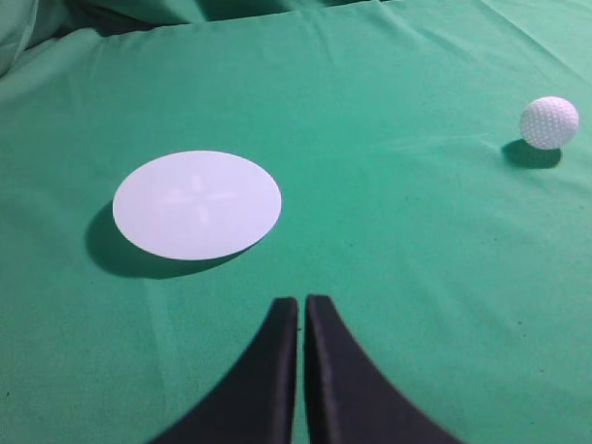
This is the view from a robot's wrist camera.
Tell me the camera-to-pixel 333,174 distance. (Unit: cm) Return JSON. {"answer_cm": 36.9}
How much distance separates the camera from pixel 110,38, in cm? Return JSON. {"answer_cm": 62.8}
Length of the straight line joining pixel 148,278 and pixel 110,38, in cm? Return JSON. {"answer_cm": 45.4}
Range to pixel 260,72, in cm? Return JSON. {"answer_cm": 51.8}
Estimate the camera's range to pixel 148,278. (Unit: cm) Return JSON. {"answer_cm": 30.2}
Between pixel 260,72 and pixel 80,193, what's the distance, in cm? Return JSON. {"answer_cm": 24.0}
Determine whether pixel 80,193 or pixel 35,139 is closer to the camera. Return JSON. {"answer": "pixel 80,193"}
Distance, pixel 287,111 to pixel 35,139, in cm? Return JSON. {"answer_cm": 23.4}
